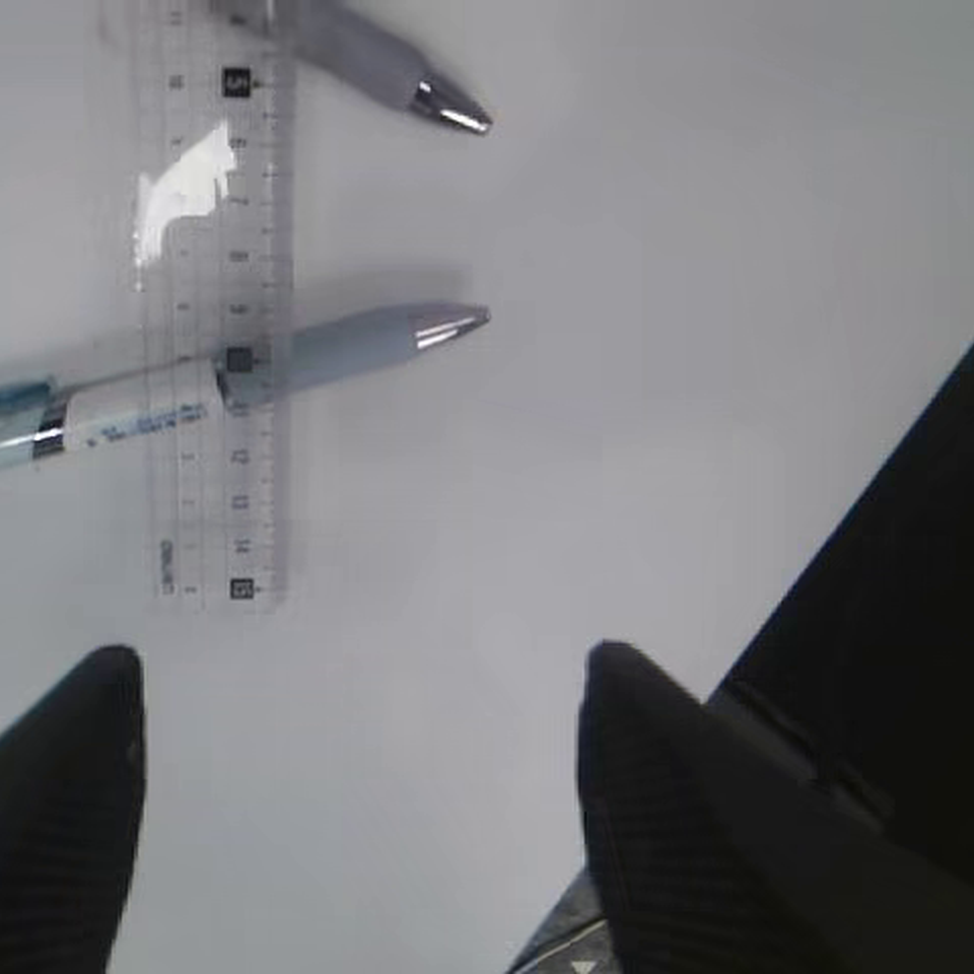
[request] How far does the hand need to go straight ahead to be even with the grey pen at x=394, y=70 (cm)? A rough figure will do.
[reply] 9 cm from the fingertips.
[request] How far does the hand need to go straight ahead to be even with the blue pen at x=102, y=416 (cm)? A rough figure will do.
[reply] 9 cm from the fingertips.
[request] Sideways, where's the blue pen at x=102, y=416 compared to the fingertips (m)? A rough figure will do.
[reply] 0.05 m left to line up with the blue pen at x=102, y=416.
